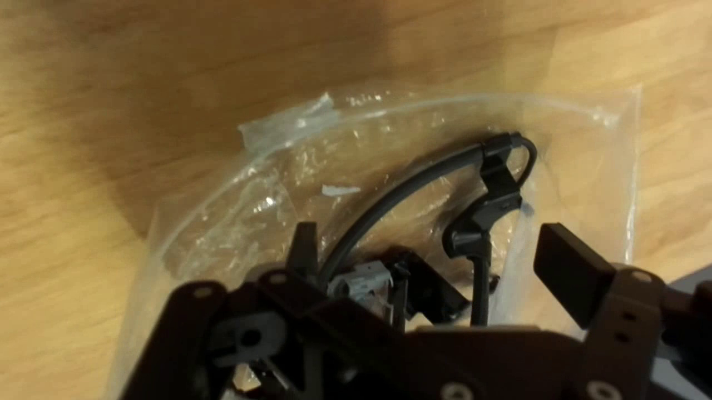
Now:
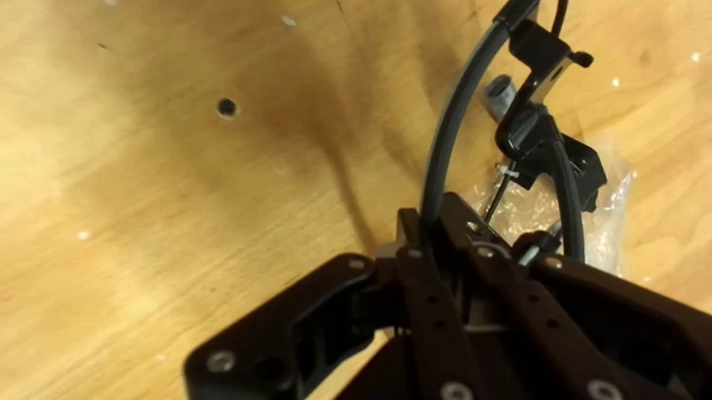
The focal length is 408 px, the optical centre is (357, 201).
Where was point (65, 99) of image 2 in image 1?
out of view
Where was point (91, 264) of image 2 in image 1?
out of view
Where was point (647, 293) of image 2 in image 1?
on the gripper
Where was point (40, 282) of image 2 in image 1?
out of view
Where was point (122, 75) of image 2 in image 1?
out of view
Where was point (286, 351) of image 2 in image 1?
on the gripper
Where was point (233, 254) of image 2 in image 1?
out of view
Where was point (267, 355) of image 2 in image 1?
on the gripper
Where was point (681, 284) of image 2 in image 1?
hidden
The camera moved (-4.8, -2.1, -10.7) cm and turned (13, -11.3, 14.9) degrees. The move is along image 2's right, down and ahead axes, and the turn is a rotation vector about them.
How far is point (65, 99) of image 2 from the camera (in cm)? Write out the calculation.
In image 1: out of view, so can't triangulate
Depth by eye ≈ 20.0 cm
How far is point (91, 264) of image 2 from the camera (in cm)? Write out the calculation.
In image 1: out of view, so can't triangulate
Depth by eye ≈ 22.5 cm
